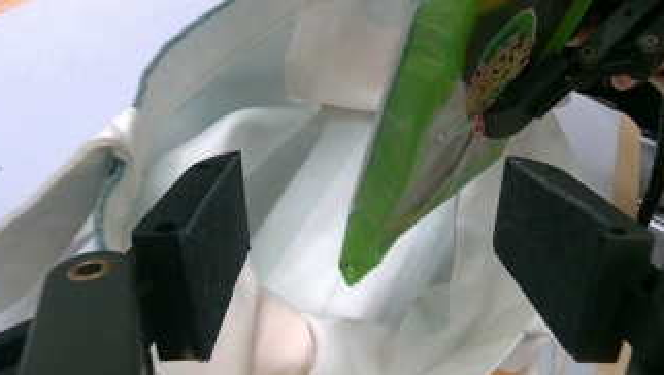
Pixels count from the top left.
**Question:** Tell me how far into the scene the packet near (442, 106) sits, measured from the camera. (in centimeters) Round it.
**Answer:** It's roughly 14 cm from the lens.

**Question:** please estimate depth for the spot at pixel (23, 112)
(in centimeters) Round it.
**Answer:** That's 31 cm.

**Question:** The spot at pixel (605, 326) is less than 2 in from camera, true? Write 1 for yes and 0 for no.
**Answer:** 0

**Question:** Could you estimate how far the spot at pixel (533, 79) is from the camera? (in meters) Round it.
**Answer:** Looks like 0.18 m.

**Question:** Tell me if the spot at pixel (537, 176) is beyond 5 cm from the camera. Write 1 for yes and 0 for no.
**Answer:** 1

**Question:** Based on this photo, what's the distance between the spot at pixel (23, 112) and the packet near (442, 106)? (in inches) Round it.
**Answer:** Straight line: 12 in.

